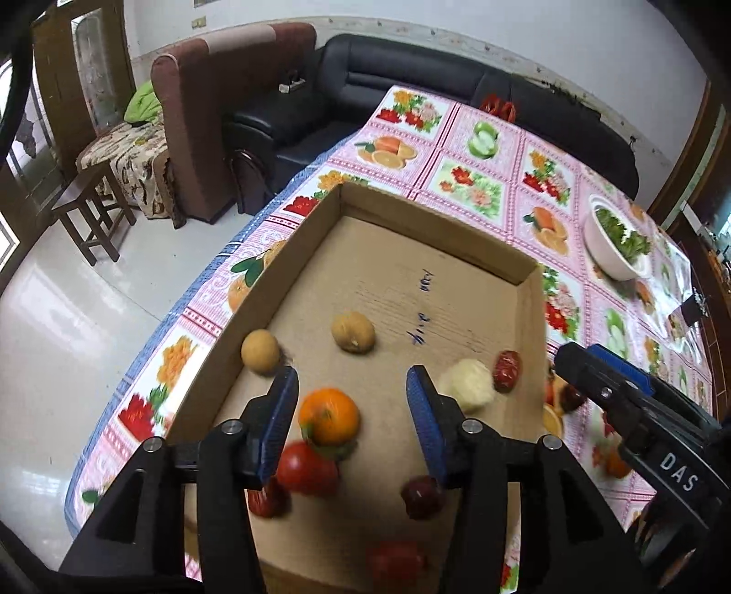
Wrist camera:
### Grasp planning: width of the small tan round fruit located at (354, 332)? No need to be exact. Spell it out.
three centimetres

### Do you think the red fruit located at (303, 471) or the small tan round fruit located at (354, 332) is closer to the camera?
the red fruit

